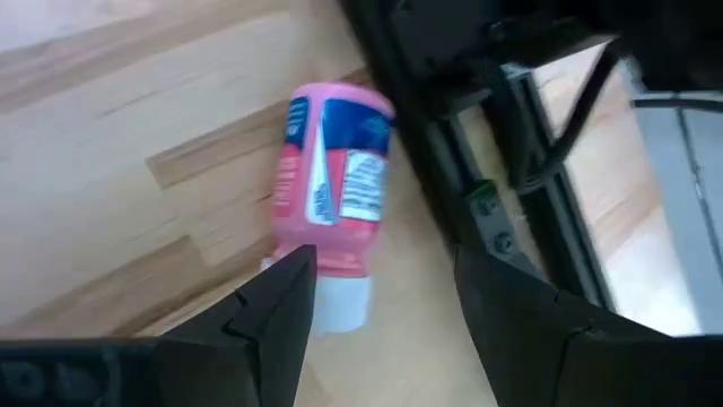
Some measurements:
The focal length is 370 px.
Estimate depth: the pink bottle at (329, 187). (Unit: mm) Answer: 116 millimetres
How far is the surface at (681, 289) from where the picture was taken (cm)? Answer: 28 centimetres
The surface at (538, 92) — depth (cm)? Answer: 18 centimetres
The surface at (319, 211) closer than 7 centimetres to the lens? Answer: no
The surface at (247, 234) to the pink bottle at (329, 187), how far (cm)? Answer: 4 centimetres
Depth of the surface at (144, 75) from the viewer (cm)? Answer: 12 centimetres
